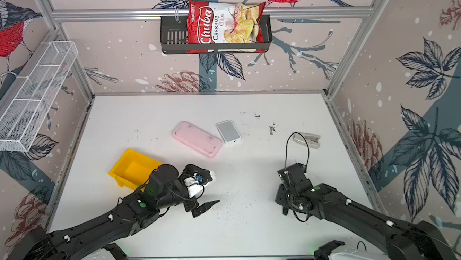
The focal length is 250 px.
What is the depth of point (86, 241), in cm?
47.7
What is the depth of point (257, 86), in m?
1.25
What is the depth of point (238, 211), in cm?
86.9
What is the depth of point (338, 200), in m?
0.59
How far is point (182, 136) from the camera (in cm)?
105.7
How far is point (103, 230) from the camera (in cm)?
52.0
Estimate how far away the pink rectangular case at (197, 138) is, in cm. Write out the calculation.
Physical size: about 22.9 cm
Endpoints: (173, 126), (221, 151)
Size in pixels = sqrt((221 - 173)^2 + (151 - 126)^2) = 54 px
Depth = focal length * physical size / size in pixels = 250 * 22.9 / 54 = 106.0 cm
